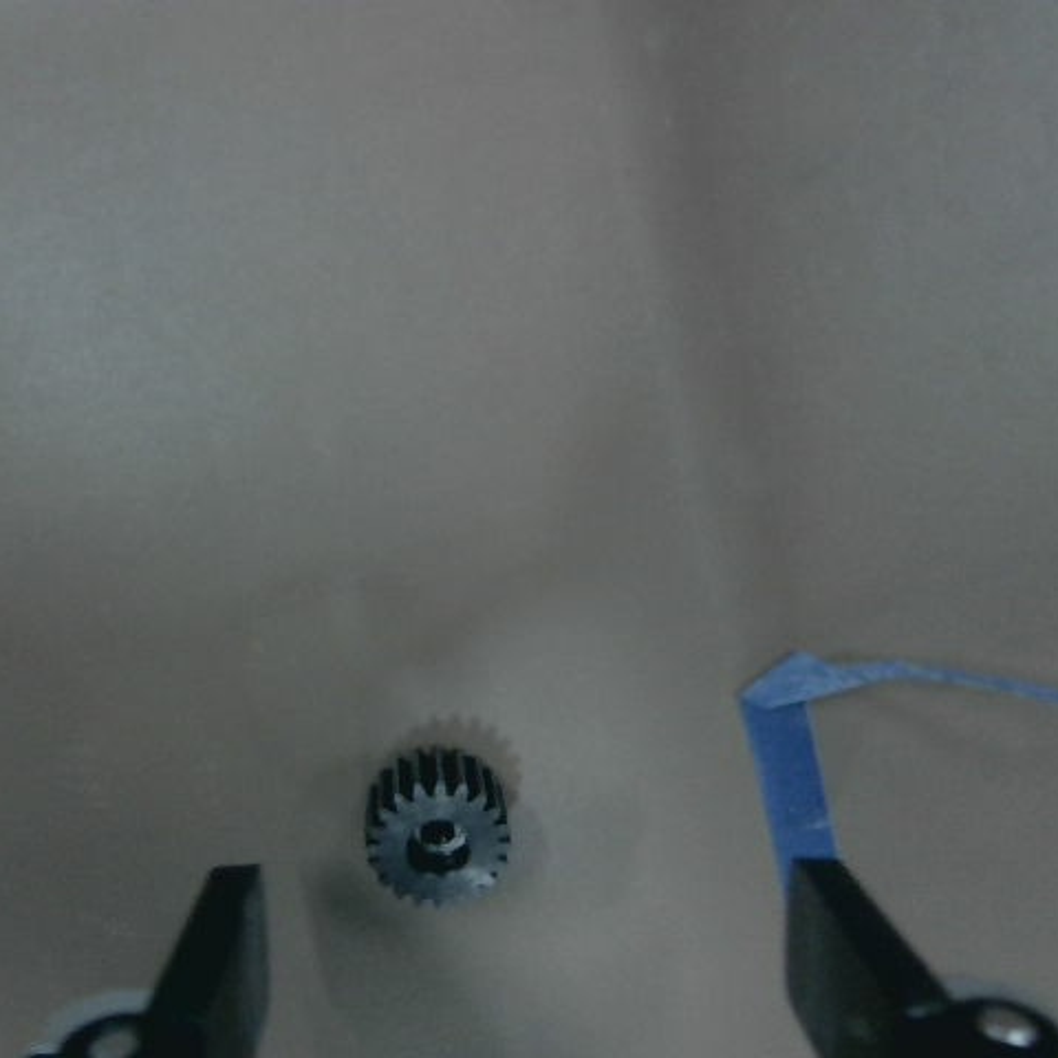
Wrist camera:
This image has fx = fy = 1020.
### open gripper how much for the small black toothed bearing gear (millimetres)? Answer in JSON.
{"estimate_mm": 21}

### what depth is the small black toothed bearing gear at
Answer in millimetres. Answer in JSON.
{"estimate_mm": 156}

